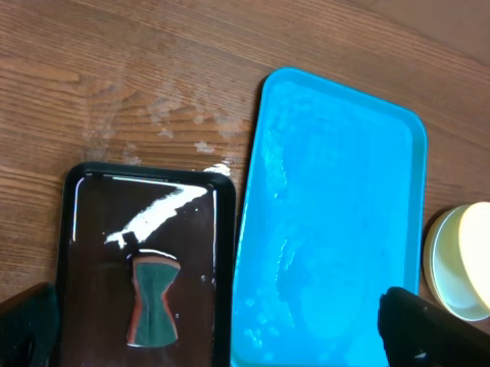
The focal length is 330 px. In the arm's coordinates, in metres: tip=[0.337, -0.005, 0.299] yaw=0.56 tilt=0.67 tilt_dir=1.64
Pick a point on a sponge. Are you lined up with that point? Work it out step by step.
Sponge: pixel (151, 331)
Going straight down, the gripper lands at: (125, 245)
Gap right in the picture ≈ 0.028 m
Gap up in the picture ≈ -0.089 m
Picture right, in the arm's axes = (cos(yaw), sin(yaw)) = (cos(0.56), sin(0.56)) = (0.847, 0.531)
Picture up, in the arm's axes = (-sin(yaw), cos(yaw)) = (-0.531, 0.847)
Move = gap right × picture right + gap up × picture up = 0.028 × (0.847, 0.531) + (-0.089) × (-0.531, 0.847) = (0.071, -0.061) m
Target = tip + move = (0.337, -0.005) + (0.071, -0.061) = (0.408, -0.066) m
Length of the move = √(0.071² + (-0.061)²) = 0.094 m
Lined up (within 0.02 m)? 0.094 ≥ 0.02, so no
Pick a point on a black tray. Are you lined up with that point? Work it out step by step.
Black tray: pixel (110, 190)
Going straight down, the gripper lands at: (125, 245)
Gap right in the picture ≈ -0.019 m
Gap up in the picture ≈ 0.062 m
Picture right, in the arm's axes = (cos(yaw), sin(yaw)) = (cos(0.56), sin(0.56)) = (0.847, 0.531)
Picture up, in the arm's axes = (-sin(yaw), cos(yaw)) = (-0.531, 0.847)
Move = gap right × picture right + gap up × picture up = -0.019 × (0.847, 0.531) + 0.062 × (-0.531, 0.847) = (-0.049, 0.042) m
Target = tip + move = (0.337, -0.005) + (-0.049, 0.042) = (0.288, 0.037) m
Length of the move = √((-0.049)² + 0.042²) = 0.065 m
Lined up (within 0.02 m)? 0.065 ≥ 0.02, so no
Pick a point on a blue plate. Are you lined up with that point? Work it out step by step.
Blue plate: pixel (331, 238)
Going straight down, the gripper lands at: (125, 245)
Gap right in the picture ≈ 0.284 m
Gap up in the picture ≈ 0.007 m
Picture right, in the arm's axes = (cos(yaw), sin(yaw)) = (cos(0.56), sin(0.56)) = (0.847, 0.531)
Picture up, in the arm's axes = (-sin(yaw), cos(yaw)) = (-0.531, 0.847)
Move = gap right × picture right + gap up × picture up = 0.284 × (0.847, 0.531) + 0.007 × (-0.531, 0.847) = (0.237, 0.157) m
Target = tip + move = (0.337, -0.005) + (0.237, 0.157) = (0.574, 0.152) m
Length of the move = √(0.237² + 0.157²) = 0.284 m
Lined up (within 0.02 m)? 0.284 ≥ 0.02, so no
